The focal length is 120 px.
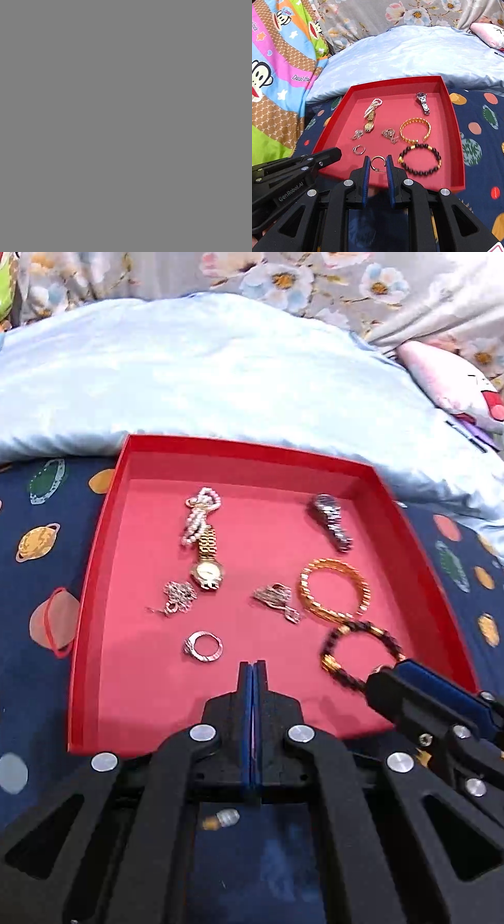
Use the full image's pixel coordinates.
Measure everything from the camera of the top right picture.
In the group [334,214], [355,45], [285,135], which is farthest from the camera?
[355,45]

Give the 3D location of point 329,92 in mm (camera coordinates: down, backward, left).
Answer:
(-116, -383, 166)

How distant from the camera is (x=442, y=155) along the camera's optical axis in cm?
16.9

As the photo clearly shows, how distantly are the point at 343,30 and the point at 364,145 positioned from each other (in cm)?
109.3

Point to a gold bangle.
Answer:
(415, 130)

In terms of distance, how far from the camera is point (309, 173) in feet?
0.28

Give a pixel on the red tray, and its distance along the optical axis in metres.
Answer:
[458,135], 0.134 metres

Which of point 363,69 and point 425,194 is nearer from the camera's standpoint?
point 425,194

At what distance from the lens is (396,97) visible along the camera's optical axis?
0.982ft

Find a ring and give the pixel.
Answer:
(358, 150)

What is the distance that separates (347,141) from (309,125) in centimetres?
20.6

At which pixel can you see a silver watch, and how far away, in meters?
[423,104], 0.242 meters

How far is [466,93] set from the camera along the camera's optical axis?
23.7 centimetres

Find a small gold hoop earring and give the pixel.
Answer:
(377, 162)

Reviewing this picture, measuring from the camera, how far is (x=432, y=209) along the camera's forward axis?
63 mm

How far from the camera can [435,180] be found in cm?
14.8

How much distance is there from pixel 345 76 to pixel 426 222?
46.2 centimetres

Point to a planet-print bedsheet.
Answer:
(494, 140)

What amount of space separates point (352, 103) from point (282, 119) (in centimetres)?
31.1

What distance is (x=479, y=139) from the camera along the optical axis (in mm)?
160

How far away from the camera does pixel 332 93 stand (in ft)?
1.25

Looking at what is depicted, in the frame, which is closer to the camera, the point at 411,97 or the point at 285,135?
the point at 411,97

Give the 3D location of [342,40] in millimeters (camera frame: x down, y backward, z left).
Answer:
(-811, -881, 336)
